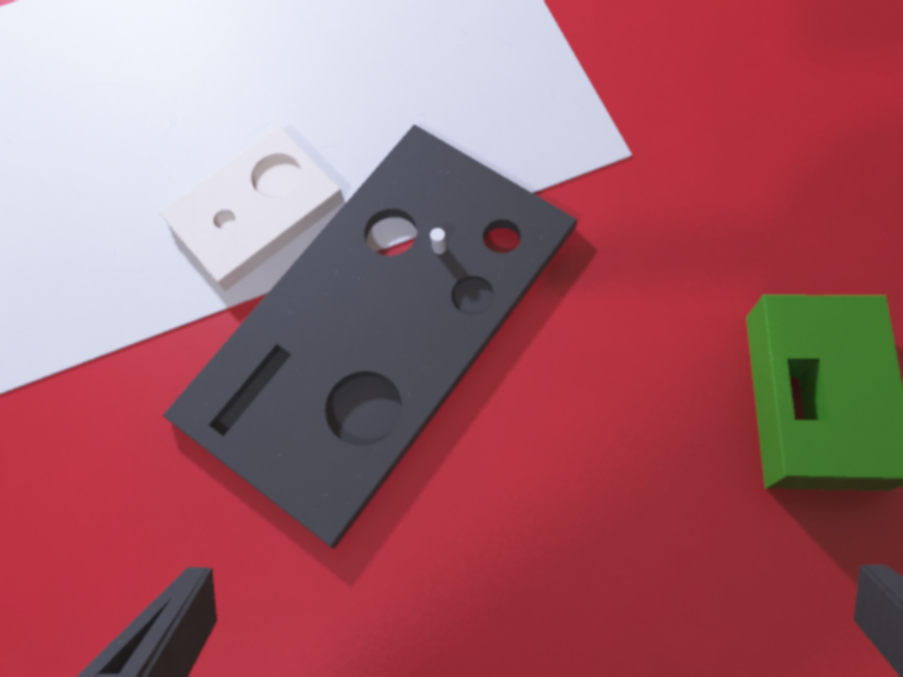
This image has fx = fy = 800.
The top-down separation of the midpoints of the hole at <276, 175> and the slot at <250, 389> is 0.103 m.
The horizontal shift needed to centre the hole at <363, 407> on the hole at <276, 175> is 0.121 m.
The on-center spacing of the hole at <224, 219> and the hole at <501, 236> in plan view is 0.127 m.
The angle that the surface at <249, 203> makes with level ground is 0 degrees.
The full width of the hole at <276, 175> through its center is 0.024 m.
